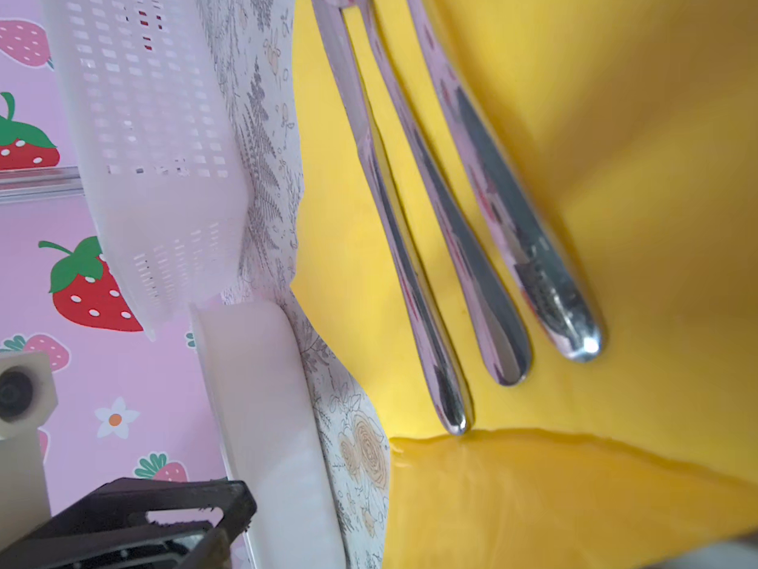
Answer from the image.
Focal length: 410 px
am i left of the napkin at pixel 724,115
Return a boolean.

True

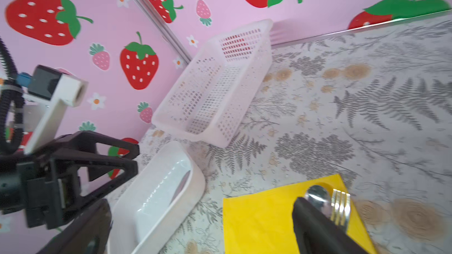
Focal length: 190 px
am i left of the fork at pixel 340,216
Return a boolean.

True

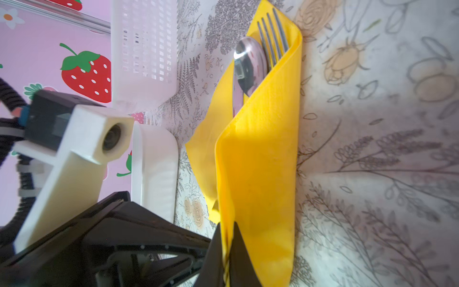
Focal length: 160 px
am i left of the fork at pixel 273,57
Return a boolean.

True

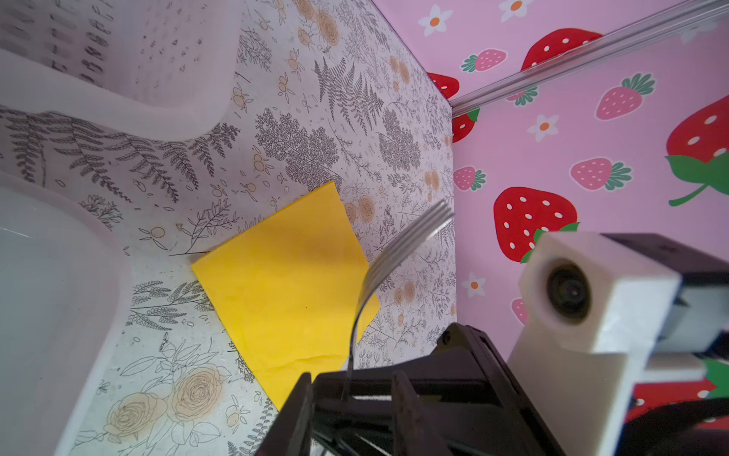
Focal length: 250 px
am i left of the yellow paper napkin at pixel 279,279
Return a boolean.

False

